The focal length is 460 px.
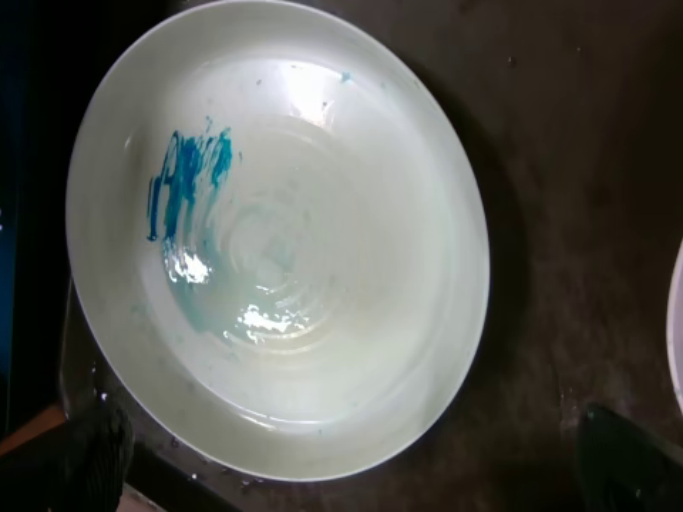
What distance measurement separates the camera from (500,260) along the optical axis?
16.1 cm

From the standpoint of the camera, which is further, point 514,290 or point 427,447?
point 427,447

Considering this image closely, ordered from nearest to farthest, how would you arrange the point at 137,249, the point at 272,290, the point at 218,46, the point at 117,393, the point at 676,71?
the point at 676,71
the point at 218,46
the point at 272,290
the point at 137,249
the point at 117,393

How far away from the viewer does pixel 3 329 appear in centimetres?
27.1

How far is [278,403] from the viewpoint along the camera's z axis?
0.205m

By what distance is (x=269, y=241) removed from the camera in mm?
191

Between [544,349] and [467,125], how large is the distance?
0.271 ft

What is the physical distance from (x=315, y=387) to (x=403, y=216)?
0.083 meters

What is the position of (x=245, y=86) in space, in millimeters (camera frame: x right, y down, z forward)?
(-37, -66, 179)

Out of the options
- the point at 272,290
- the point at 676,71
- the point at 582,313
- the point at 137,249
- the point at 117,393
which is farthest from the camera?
the point at 117,393

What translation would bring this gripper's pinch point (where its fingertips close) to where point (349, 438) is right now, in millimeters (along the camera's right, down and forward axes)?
(1, 38, 89)

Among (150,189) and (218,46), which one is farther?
(150,189)

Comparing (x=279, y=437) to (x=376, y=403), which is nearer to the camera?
(x=376, y=403)

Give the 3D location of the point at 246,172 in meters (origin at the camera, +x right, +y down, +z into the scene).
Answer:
(-0.038, -0.034, 0.188)

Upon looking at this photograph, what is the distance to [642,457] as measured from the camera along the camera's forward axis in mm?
72

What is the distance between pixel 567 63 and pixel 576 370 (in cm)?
10.2

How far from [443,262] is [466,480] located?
91 millimetres

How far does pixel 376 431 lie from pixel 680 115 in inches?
5.76

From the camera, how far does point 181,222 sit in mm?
206

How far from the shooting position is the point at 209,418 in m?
0.214

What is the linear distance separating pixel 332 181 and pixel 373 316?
0.054 metres

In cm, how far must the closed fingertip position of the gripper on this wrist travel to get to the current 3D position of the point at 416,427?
7.6

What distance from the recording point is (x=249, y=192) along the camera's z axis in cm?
19.0

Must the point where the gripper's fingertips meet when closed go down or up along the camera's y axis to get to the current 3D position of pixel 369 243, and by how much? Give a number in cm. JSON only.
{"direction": "up", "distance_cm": 3.9}

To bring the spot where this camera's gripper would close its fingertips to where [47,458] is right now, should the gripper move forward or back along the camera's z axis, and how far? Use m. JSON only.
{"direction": "back", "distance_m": 0.024}

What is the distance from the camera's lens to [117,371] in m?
0.214

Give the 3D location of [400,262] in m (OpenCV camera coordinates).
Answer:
(0.022, 0.002, 0.170)
